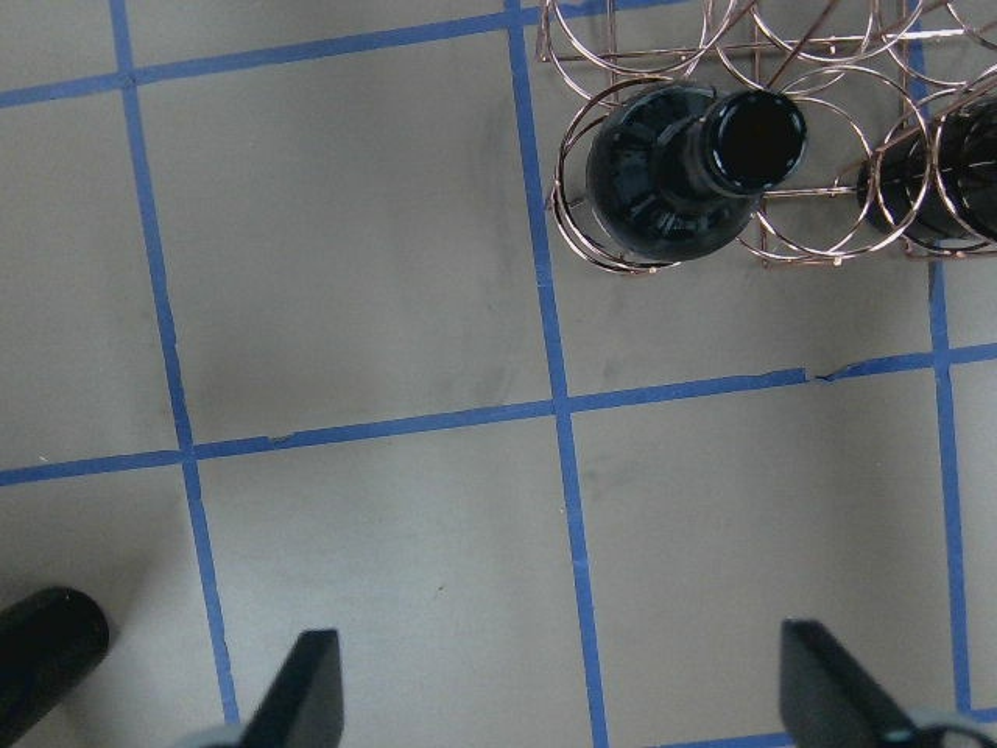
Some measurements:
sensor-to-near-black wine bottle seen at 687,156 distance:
22.1 cm.
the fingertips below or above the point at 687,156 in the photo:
Below.
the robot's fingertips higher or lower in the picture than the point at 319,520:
Lower.
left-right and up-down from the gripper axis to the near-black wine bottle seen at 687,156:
4.5 cm right / 11.9 cm up.
